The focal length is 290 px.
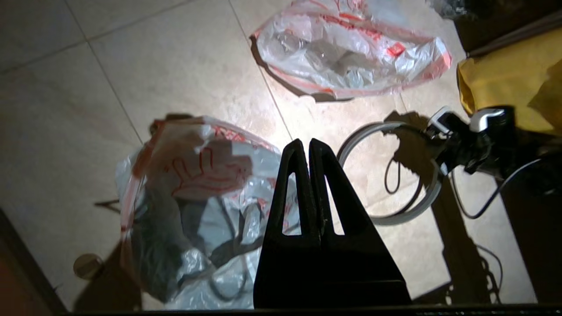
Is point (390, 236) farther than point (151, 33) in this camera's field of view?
Yes

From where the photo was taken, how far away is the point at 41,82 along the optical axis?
0.59m

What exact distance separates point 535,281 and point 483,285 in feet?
0.56

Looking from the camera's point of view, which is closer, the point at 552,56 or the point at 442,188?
the point at 552,56

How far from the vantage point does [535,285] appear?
32.29 inches

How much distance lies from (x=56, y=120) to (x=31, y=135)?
0.192 ft

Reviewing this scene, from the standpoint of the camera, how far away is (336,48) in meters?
0.55

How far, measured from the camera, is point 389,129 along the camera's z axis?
725 millimetres

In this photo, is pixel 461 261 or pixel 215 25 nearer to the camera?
pixel 215 25

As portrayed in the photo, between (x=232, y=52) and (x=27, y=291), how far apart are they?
65.3cm

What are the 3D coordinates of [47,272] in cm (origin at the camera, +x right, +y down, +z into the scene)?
(-50.8, 24.4, 61.8)

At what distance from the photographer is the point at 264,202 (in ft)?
1.59

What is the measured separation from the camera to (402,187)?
0.74 metres

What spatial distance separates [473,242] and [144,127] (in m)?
0.91

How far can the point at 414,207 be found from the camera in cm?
74.6

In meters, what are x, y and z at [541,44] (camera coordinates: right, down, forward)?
(0.510, -0.228, 0.549)

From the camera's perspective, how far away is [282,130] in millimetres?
679

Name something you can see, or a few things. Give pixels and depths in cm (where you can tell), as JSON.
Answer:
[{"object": "new bag", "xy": [193, 202]}, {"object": "full trash bag", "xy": [347, 61], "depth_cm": 55.9}]
